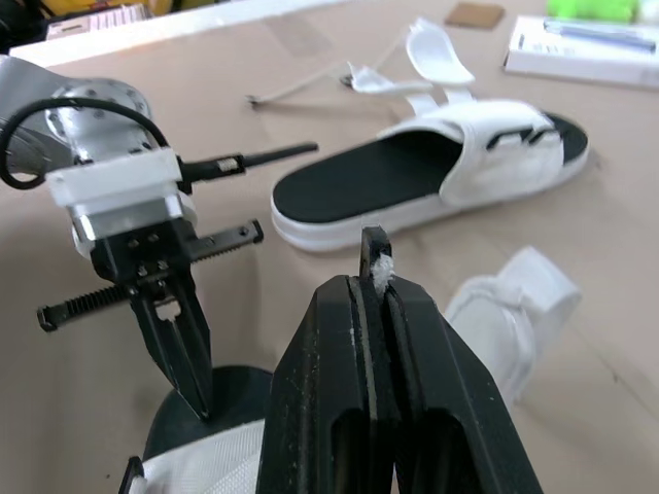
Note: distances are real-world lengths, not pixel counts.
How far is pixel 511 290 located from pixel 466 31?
49.5cm

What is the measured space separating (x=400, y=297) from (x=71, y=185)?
0.501 ft

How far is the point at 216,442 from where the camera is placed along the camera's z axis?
18.3cm

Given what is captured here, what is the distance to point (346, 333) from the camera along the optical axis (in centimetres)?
6.8

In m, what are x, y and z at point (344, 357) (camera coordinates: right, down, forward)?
(0.002, 0.017, 0.063)

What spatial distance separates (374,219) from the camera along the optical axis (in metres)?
0.277

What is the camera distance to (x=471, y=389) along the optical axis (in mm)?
62

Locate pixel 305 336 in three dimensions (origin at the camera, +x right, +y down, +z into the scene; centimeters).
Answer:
(-0.5, 1.5, 7.0)

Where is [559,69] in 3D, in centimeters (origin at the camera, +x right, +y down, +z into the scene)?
(24.8, -19.6, 43.2)

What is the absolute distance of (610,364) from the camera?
0.225m

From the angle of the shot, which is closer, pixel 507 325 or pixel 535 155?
pixel 507 325

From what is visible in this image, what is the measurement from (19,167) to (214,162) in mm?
119

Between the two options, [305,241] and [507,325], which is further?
[305,241]

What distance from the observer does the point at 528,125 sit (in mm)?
264

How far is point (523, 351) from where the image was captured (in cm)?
15.2

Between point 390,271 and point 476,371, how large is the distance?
0.028 meters

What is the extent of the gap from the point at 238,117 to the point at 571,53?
363mm

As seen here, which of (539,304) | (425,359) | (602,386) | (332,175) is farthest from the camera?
(332,175)

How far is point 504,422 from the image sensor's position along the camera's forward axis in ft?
0.194

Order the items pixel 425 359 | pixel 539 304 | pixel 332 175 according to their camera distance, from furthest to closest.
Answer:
pixel 332 175 > pixel 539 304 > pixel 425 359

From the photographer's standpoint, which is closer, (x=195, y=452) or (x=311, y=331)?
(x=311, y=331)

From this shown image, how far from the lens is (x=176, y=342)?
20.0 centimetres

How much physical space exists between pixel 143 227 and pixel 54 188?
43mm
